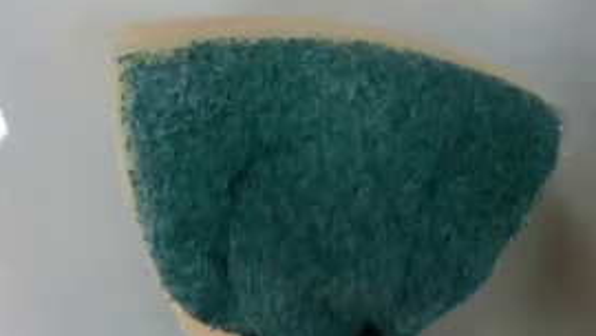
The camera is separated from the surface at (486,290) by fifteen centimetres.
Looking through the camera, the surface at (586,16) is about fifteen centimetres away.
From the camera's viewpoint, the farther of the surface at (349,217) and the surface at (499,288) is the surface at (499,288).
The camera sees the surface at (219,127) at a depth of ten centimetres.
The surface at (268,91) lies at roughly ten centimetres from the camera.
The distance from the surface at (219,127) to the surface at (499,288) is eight centimetres.
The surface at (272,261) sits nine centimetres from the camera.
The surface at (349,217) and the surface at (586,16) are eight centimetres apart.
